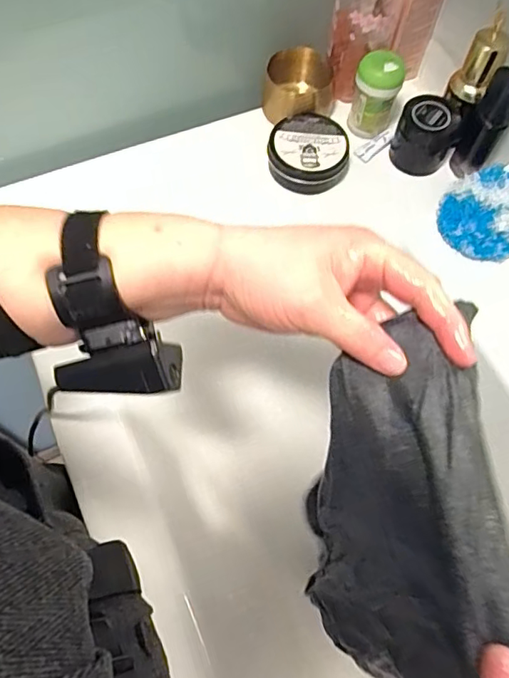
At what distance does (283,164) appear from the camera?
538 mm

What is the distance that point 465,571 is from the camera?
0.773 feet

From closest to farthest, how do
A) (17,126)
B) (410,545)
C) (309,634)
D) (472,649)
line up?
1. (472,649)
2. (410,545)
3. (309,634)
4. (17,126)

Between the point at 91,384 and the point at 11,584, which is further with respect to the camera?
the point at 91,384

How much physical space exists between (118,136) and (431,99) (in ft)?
1.08

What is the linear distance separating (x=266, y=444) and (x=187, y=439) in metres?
0.08

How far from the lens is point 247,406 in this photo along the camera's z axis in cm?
54.8

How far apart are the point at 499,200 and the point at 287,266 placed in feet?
1.03

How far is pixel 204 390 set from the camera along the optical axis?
0.53 m

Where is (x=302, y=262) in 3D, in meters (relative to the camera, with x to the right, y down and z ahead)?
(0.023, -0.037, 0.258)

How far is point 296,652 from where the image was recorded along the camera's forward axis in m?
0.49

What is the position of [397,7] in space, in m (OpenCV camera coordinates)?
(0.141, -0.328, 0.526)

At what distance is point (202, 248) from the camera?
0.28 metres

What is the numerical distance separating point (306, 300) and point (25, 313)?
0.15 metres

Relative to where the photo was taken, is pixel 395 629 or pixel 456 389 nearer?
pixel 456 389

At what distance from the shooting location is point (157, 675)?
0.29 metres

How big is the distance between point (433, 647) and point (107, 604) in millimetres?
178

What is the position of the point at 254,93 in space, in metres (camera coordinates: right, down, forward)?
(0.000, -0.273, 0.590)

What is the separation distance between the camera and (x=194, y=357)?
52.6 centimetres

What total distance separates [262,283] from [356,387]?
0.250 ft

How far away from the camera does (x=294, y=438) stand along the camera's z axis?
0.56m

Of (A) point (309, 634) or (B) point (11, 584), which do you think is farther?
(A) point (309, 634)

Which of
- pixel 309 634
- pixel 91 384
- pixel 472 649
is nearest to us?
pixel 472 649
